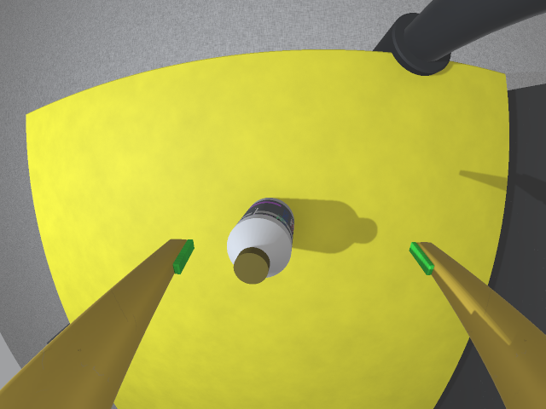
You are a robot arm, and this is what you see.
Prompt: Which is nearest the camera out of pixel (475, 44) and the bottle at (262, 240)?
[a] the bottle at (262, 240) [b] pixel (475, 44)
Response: a

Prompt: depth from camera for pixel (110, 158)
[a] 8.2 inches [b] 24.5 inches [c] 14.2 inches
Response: c

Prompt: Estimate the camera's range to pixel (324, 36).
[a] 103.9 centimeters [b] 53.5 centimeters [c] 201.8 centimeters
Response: a

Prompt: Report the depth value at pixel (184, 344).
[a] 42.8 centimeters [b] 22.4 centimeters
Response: a

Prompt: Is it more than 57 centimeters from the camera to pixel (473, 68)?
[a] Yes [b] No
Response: b

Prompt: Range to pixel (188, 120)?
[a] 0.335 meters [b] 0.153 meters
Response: a

